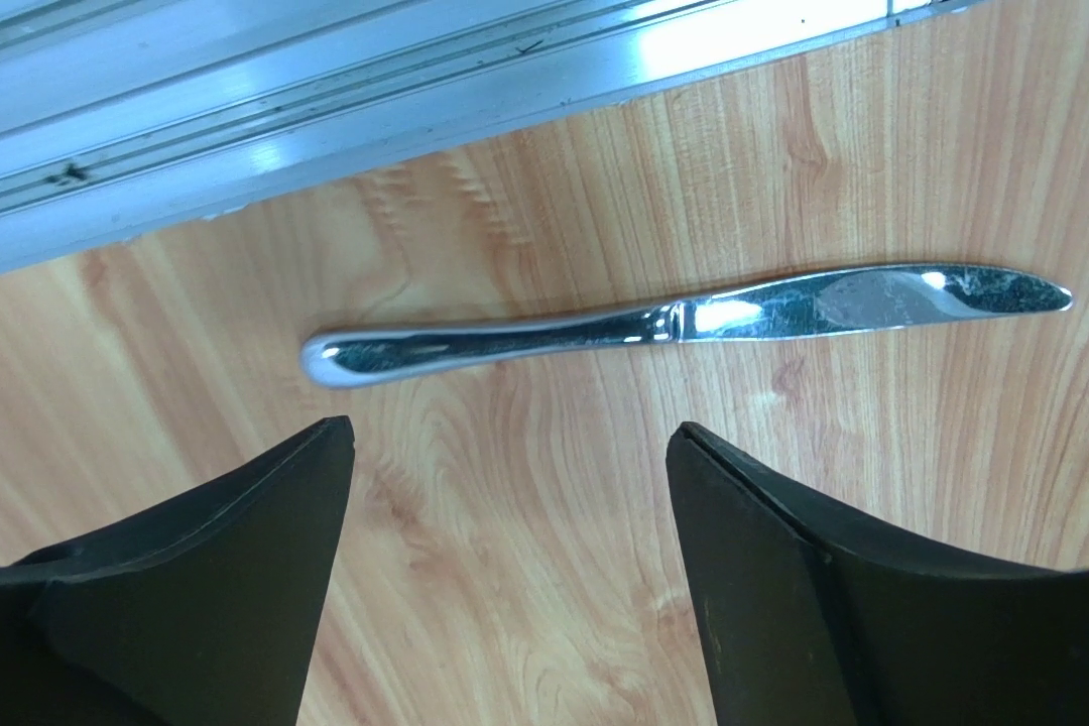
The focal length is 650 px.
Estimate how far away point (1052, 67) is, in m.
0.13
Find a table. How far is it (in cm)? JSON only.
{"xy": [932, 454], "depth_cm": 17.8}
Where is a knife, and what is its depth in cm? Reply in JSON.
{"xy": [675, 322], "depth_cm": 16.2}
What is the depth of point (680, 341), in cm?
16.4
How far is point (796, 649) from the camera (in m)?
0.08
